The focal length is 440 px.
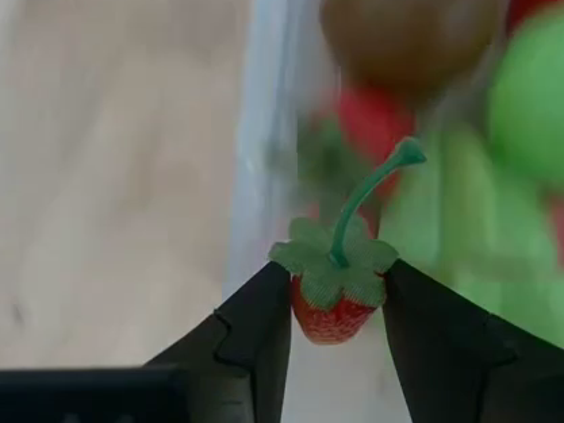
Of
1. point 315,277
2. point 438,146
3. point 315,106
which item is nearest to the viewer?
point 315,277

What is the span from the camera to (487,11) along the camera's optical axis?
11.2cm

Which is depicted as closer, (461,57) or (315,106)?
(461,57)

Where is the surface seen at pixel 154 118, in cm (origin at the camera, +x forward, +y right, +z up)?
(16.4, -4.7, 3.5)

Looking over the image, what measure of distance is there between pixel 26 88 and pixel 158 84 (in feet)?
0.172

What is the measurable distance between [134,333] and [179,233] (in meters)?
0.041

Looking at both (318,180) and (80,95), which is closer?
(318,180)

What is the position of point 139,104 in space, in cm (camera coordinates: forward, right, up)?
(16.5, -5.3, 4.0)

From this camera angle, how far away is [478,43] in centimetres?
11.5

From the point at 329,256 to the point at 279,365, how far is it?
0.029 metres

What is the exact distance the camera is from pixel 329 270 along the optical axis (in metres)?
0.098

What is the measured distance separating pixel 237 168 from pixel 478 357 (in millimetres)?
115

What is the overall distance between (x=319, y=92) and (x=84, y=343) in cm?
12.8

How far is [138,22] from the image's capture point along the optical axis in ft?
0.539

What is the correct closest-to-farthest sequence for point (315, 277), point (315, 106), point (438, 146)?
1. point (315, 277)
2. point (438, 146)
3. point (315, 106)

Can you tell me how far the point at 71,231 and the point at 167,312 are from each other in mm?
48

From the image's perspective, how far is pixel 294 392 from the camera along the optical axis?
15.9 centimetres

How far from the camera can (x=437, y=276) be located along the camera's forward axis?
0.114m

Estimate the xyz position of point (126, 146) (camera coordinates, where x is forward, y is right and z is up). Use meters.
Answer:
(0.165, -0.058, 0.024)

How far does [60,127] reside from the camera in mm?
168

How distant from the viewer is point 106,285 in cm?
16.7

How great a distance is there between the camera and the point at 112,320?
0.546 ft

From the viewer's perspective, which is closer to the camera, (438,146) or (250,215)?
(438,146)
